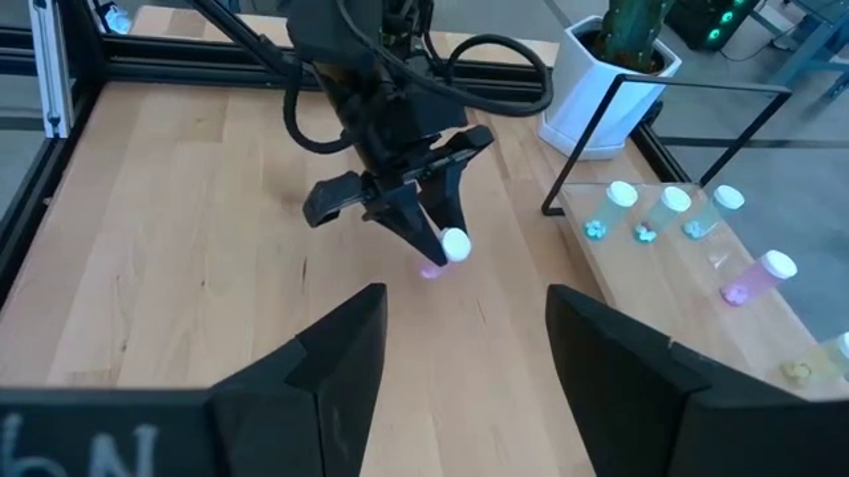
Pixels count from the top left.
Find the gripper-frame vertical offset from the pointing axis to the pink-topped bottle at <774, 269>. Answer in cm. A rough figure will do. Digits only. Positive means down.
11
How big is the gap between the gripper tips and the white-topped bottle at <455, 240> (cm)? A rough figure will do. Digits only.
26
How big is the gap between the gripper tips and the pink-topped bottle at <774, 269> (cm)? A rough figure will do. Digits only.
40
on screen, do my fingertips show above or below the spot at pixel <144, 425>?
above
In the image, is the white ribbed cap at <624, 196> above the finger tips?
yes
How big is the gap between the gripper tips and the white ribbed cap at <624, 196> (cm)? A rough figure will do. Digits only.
34
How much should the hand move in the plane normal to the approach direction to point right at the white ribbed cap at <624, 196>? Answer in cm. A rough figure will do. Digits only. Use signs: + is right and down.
(17, 5)
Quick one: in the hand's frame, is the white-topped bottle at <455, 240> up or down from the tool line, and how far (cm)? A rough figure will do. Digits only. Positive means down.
8
